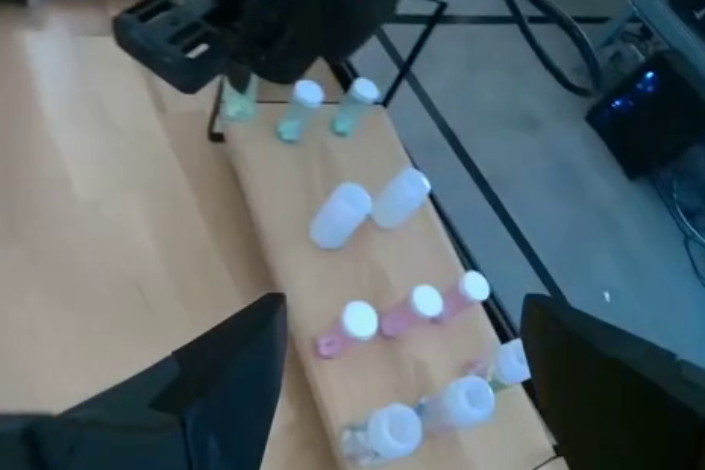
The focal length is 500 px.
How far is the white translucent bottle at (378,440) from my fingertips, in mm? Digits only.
237
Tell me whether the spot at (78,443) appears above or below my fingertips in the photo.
below
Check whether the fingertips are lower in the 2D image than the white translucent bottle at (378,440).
no
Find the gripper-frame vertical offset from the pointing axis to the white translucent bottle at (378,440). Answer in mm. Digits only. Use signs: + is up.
-177
